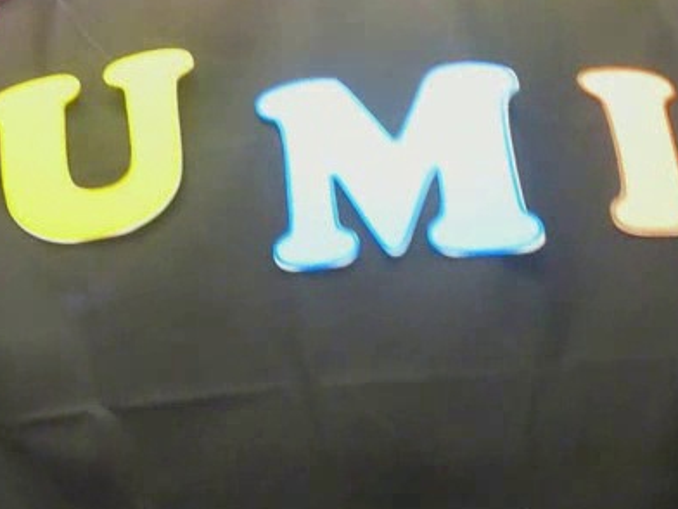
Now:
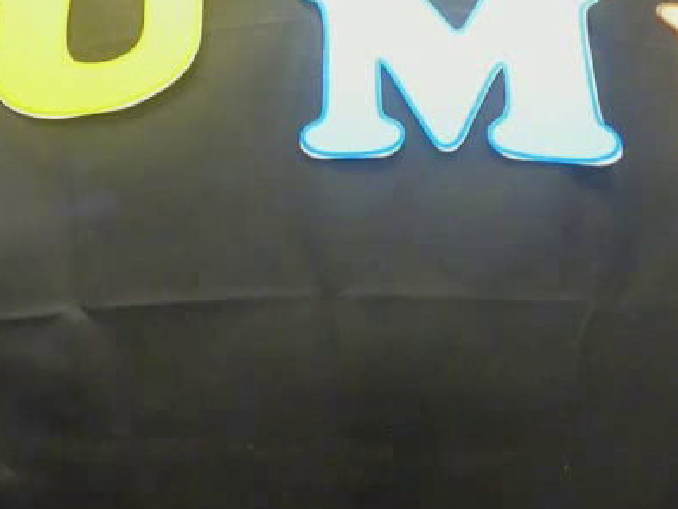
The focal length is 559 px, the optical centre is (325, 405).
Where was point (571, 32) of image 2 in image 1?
[495, 125]
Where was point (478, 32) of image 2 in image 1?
[413, 138]
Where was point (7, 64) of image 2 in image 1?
[19, 190]
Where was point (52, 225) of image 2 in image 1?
[75, 336]
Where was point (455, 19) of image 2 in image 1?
[393, 128]
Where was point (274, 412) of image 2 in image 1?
[275, 484]
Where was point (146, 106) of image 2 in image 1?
[144, 230]
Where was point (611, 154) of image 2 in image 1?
[536, 240]
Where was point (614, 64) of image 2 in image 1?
[537, 147]
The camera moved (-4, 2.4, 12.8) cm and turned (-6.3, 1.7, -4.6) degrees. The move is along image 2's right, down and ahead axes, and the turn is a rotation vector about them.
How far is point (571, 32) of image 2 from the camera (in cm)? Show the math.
Match in image 1: (495, 125)
Lens distortion: too large to triangulate
Depth by eye ≈ 43.2 cm
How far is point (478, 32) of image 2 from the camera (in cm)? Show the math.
Match in image 1: (413, 138)
Lens distortion: too large to triangulate
Depth by eye ≈ 44.9 cm
